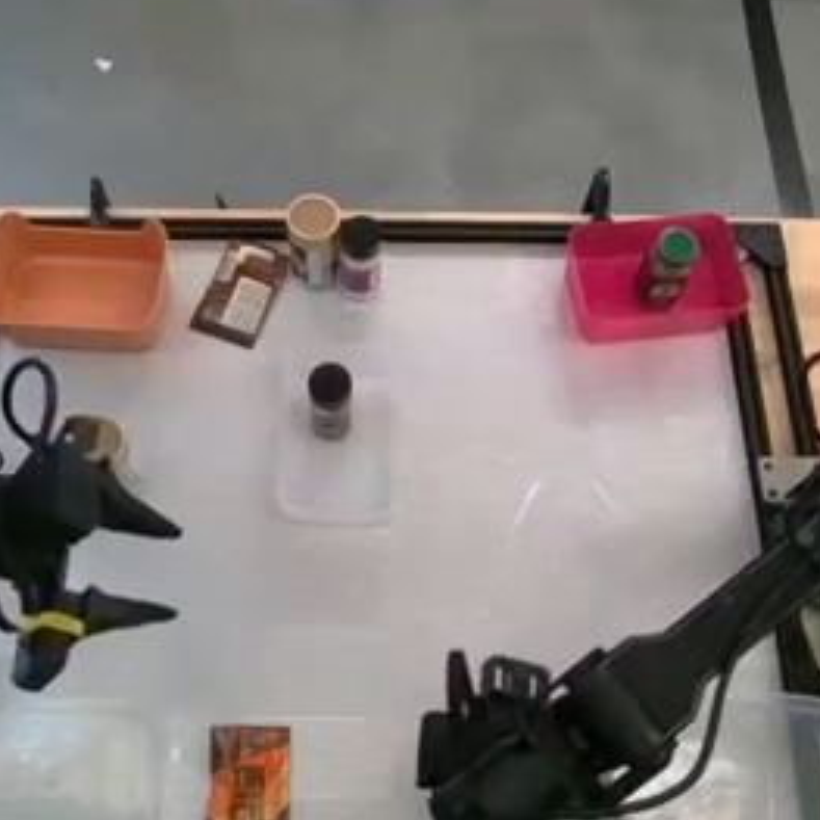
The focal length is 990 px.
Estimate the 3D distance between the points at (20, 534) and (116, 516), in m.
0.108
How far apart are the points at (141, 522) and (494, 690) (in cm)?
30.7
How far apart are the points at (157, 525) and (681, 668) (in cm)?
35.5
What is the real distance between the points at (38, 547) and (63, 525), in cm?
3.1
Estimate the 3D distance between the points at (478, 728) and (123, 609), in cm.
27.7
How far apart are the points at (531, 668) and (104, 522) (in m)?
0.358
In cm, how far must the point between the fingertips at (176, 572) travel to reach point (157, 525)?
3.5
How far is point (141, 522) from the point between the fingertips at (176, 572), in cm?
4.2
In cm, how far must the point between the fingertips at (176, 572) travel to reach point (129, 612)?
5.5
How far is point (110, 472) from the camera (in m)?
0.671
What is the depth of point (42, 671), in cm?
58.1
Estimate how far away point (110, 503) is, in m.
0.679
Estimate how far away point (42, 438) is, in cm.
60.6
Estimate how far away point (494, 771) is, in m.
0.629
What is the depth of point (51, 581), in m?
0.634
